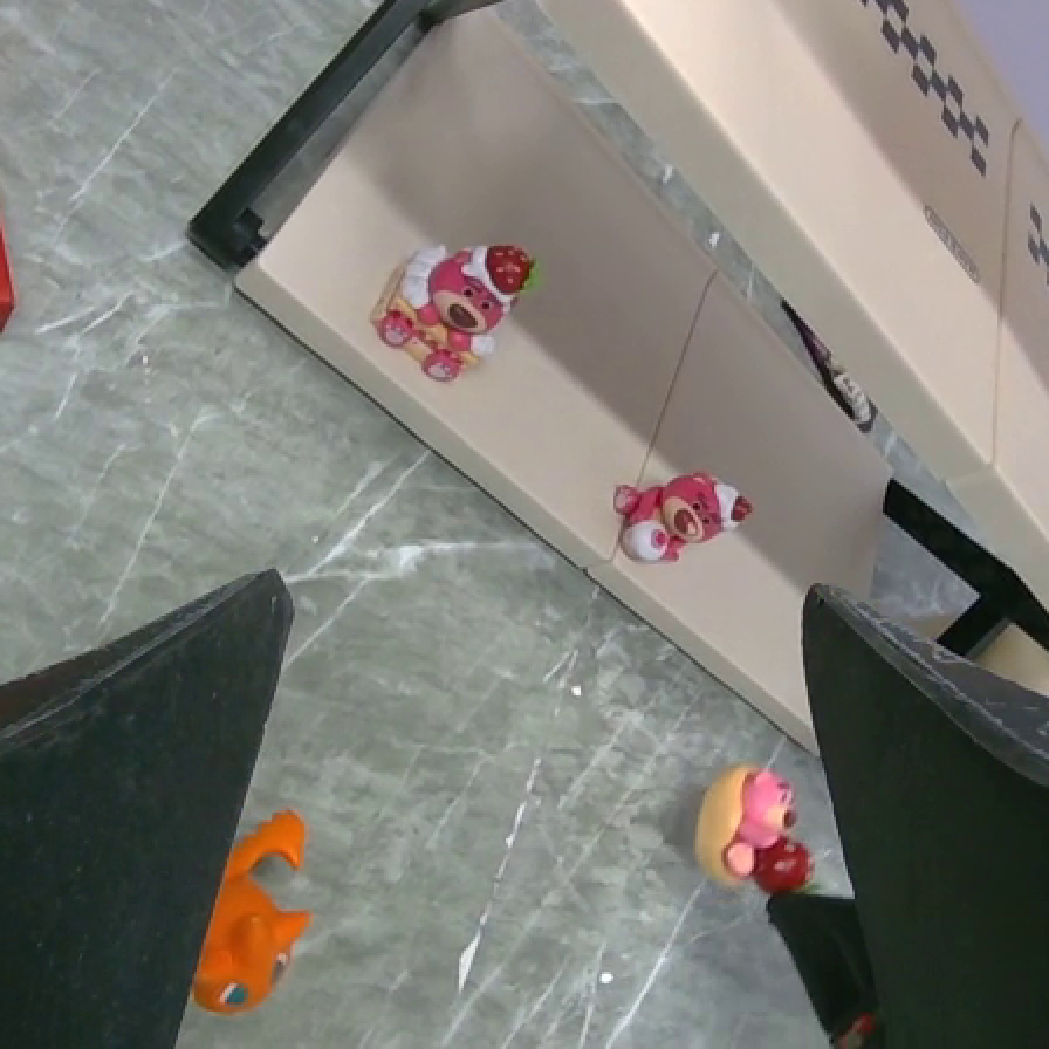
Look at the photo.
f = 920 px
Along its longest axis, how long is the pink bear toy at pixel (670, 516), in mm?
66 millimetres

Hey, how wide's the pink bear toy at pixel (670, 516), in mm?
34 millimetres

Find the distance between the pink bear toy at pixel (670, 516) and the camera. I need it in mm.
478 millimetres

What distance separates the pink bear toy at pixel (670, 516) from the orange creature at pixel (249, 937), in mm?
274 millimetres

